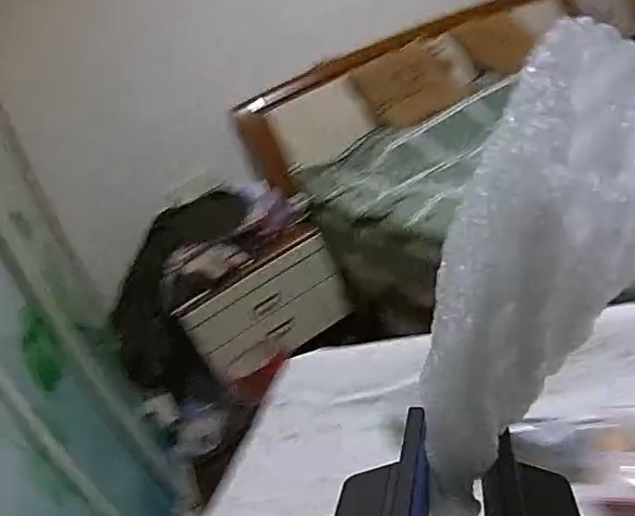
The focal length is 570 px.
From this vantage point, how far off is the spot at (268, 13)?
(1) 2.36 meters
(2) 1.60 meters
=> (1)
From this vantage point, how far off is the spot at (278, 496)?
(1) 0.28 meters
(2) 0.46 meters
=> (2)
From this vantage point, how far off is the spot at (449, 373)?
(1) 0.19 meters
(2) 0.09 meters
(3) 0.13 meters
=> (2)
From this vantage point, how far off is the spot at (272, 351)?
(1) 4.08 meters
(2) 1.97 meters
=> (2)
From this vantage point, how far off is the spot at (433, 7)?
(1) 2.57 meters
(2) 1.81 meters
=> (1)
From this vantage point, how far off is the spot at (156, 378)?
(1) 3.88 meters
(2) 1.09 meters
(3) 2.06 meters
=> (3)
